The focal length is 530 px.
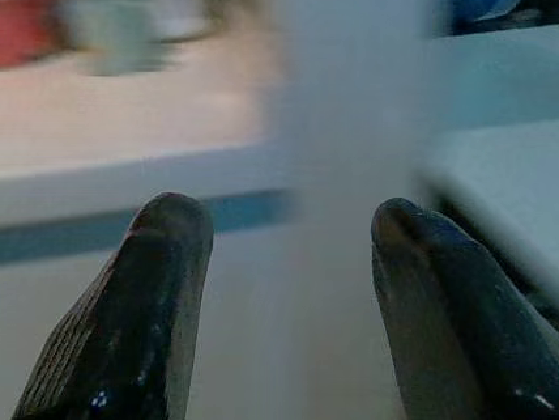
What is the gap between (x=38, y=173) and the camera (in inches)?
11.95

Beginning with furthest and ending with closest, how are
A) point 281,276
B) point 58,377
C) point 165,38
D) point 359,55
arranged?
1. point 165,38
2. point 281,276
3. point 359,55
4. point 58,377

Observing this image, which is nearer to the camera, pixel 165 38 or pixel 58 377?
pixel 58 377

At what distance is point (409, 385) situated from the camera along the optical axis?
0.086m

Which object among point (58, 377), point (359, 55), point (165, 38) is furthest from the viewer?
point (165, 38)

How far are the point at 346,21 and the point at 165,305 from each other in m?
0.264

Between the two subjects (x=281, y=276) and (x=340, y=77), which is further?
(x=281, y=276)

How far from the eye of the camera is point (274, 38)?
0.304 metres

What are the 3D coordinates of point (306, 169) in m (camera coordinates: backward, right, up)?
(-0.338, 0.017, 0.026)

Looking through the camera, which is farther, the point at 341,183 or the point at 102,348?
the point at 341,183

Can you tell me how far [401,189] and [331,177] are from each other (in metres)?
0.050

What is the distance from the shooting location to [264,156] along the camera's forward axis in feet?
1.072

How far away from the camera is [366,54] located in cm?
30.7

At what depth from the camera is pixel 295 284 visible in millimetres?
388

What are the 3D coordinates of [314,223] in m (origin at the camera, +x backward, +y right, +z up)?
(-0.362, 0.023, -0.008)

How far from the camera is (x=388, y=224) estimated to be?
9.5 cm

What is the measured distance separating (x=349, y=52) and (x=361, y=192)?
0.094 meters

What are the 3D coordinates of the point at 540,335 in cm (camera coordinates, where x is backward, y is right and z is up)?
(-6.4, 3.0, -1.5)

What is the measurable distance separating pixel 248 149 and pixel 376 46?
96 millimetres

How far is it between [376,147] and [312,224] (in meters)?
0.067

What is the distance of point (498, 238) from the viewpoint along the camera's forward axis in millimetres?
403

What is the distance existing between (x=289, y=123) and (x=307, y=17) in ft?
0.207

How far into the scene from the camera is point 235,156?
1.059 ft
